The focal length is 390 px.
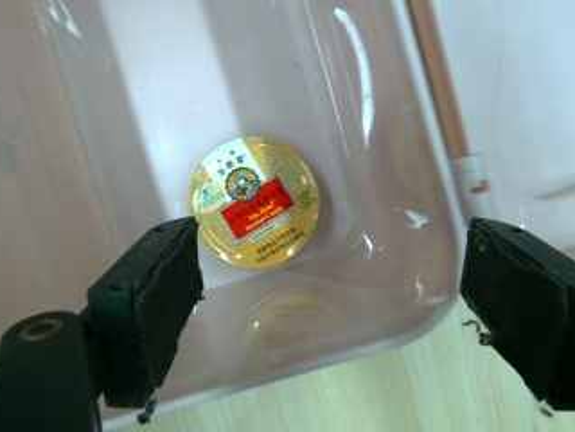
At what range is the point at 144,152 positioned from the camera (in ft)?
0.750

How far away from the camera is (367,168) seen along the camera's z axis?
232 mm

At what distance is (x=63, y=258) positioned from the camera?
231 millimetres

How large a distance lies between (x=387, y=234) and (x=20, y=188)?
8.50 inches

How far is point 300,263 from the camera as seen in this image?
234 millimetres

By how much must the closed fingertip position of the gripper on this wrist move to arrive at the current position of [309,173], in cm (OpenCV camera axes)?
(0.1, -2.9, 9.5)

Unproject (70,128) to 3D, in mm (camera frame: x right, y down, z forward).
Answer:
(-125, -50, 227)

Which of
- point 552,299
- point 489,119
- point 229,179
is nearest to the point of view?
point 552,299

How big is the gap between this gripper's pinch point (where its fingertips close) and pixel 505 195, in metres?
0.065

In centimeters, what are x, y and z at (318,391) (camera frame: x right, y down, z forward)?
(2.0, 10.9, 24.1)

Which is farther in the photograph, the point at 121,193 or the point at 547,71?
the point at 121,193

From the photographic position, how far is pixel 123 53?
224mm

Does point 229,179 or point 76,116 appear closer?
point 229,179

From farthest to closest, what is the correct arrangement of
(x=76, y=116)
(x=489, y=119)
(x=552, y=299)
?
(x=76, y=116) → (x=489, y=119) → (x=552, y=299)

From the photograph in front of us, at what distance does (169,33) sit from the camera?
224 mm

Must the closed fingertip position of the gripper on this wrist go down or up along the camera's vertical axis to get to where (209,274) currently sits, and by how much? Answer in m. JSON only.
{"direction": "down", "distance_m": 0.028}

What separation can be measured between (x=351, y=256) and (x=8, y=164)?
207 millimetres

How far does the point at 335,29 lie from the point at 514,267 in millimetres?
194

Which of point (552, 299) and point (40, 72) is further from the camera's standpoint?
point (40, 72)

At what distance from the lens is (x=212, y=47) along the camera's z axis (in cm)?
22.5

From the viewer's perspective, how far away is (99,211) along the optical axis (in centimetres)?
23.0

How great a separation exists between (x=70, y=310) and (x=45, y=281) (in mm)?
23

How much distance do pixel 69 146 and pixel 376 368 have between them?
0.742ft

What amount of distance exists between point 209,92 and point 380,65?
0.099 meters

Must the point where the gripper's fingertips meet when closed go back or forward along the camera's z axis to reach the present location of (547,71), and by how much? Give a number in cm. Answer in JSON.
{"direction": "forward", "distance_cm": 2.5}

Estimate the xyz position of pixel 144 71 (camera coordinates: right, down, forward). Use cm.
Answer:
(-8.2, -8.3, 22.5)

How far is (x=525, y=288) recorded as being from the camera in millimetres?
68
